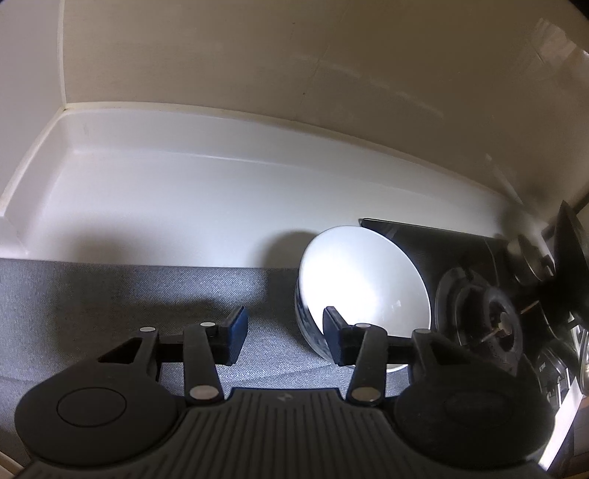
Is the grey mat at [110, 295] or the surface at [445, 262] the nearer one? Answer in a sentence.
Between the grey mat at [110, 295] and the surface at [445, 262], the lens is nearest to the grey mat at [110, 295].
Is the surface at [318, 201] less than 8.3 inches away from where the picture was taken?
no
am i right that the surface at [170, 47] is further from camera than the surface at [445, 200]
no
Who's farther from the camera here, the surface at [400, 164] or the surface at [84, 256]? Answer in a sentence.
Ranking the surface at [400, 164] and the surface at [84, 256] by depth, the farther comes out as the surface at [400, 164].
